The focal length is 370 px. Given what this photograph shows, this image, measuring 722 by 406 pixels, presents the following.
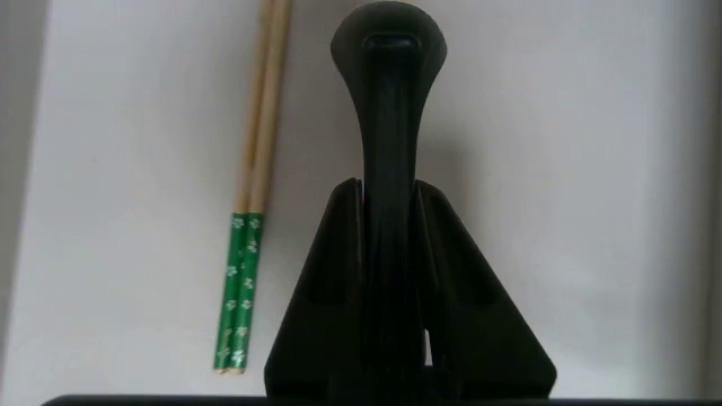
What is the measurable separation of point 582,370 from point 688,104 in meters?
0.13

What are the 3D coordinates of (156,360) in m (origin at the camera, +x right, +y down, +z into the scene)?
(-0.099, 0.078, 0.180)

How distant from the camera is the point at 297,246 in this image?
17.7 centimetres

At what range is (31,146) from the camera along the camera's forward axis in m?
0.18

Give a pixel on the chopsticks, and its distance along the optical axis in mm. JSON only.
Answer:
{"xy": [257, 158], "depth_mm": 174}

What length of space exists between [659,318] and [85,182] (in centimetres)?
27.9

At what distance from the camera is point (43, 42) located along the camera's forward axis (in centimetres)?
17.9

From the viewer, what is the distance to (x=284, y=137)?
0.18 metres

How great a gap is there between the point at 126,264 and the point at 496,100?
19.5 centimetres

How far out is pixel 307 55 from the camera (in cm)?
17.7

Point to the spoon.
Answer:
(389, 68)

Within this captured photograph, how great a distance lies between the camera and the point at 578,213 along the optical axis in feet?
0.55

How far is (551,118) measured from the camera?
170 millimetres

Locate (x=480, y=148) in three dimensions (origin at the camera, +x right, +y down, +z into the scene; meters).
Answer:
(0.057, -0.024, 0.172)

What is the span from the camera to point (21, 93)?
174 millimetres

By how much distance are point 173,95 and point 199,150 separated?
0.03 m
